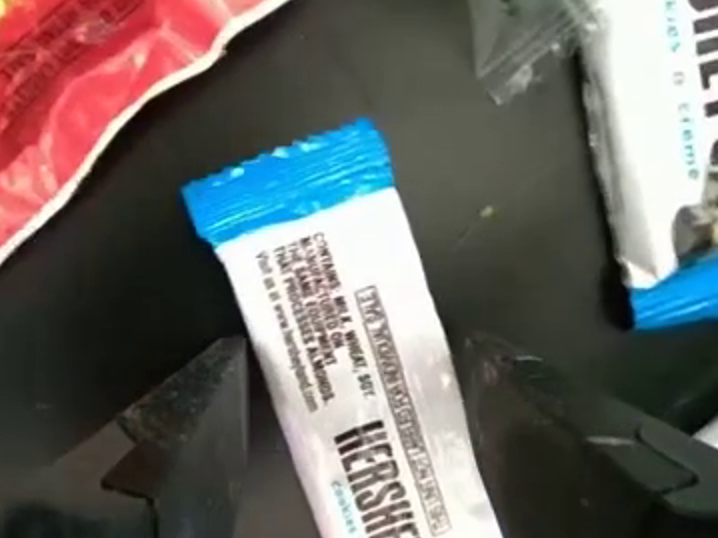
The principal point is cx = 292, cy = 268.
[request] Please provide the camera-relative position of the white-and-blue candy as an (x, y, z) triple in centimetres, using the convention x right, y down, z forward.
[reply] [0.8, 1.2, 10.4]
